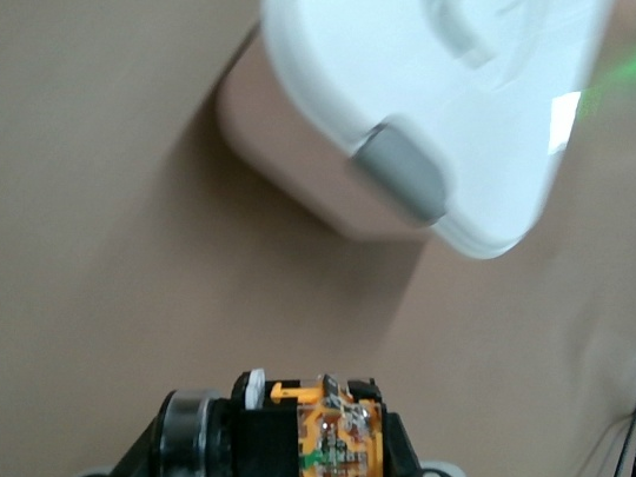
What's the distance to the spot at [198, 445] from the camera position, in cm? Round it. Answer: Estimated at 12cm.
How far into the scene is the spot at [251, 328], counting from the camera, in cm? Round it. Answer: Approximately 36cm.
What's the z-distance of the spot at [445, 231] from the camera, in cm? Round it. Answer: Estimated at 28cm.
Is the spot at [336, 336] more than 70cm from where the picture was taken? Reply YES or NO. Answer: NO.
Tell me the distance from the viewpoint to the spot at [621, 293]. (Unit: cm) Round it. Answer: Depth: 69cm.
